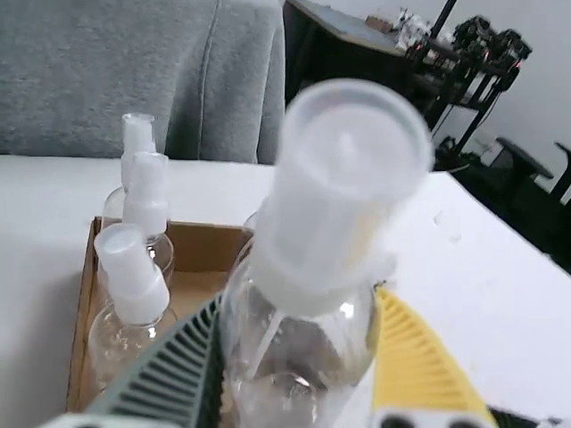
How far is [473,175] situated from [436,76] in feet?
1.40

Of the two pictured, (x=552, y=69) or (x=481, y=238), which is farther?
(x=552, y=69)

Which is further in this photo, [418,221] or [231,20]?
[418,221]

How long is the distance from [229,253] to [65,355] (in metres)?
0.14

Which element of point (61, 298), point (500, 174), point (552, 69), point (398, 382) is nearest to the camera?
point (398, 382)

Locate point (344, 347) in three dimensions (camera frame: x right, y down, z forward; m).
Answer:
(0.014, 0.033, 0.099)

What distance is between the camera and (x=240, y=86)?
0.47 metres

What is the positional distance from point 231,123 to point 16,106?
0.22 m

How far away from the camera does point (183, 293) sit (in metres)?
0.33

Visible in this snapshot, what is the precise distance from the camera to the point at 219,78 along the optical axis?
45.0 centimetres

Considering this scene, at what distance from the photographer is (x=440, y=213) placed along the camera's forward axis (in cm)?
57.2

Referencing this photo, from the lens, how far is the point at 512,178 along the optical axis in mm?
1318

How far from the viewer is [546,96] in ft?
5.94

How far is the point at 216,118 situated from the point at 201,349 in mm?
429

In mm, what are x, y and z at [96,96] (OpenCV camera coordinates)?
(-193, -119, 409)

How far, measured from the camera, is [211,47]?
419mm

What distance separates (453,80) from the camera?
151.9 cm
